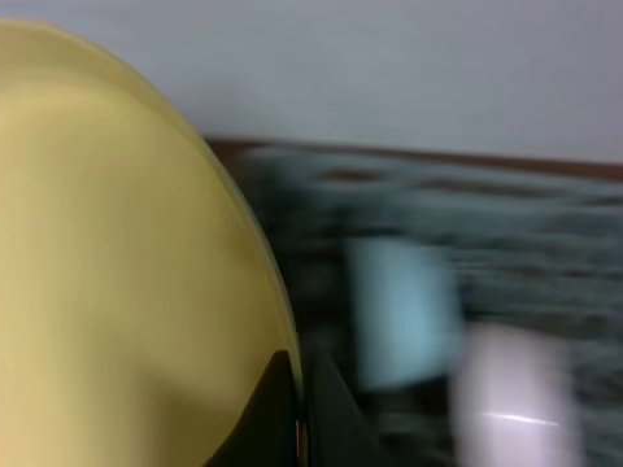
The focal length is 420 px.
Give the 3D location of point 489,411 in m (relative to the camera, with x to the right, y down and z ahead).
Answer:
(0.155, 0.155, 0.372)

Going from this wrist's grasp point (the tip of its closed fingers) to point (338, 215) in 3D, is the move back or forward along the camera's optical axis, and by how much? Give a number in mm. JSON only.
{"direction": "forward", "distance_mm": 330}

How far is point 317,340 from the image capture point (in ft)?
1.210

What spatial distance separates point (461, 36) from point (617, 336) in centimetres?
34.0

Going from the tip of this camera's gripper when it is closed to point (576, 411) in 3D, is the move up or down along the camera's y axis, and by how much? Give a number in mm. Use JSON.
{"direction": "down", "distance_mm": 128}

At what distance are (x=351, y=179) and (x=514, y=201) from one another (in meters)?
0.180

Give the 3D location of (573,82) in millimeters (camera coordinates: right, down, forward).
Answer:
(286, -166, 471)

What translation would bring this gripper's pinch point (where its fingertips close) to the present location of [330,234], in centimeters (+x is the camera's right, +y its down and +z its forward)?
(2.3, -3.4, 32.4)

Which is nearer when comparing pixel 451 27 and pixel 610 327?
pixel 451 27

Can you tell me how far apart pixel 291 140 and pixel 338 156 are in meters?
0.093

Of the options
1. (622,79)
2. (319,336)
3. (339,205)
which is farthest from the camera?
(622,79)

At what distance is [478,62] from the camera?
16.89 inches

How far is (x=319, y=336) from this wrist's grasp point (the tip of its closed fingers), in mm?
282

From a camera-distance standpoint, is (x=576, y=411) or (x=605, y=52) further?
(x=605, y=52)

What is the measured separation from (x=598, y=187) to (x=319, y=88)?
30.3 centimetres

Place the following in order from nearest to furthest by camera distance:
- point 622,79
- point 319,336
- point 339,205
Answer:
point 319,336
point 339,205
point 622,79

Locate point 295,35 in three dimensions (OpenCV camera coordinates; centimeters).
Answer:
(-1.5, -17.6, 37.3)

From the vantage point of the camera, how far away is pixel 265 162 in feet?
1.452

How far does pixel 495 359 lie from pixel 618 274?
19.9 cm

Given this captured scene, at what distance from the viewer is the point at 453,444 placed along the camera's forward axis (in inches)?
13.84

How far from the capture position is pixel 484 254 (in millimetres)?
465

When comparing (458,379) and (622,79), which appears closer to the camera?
(458,379)

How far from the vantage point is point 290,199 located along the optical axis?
421 mm

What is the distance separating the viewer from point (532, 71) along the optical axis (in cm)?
44.9

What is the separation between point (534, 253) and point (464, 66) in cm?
21.7

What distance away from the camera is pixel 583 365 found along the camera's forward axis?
16.50 inches

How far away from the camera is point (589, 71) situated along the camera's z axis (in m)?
0.461
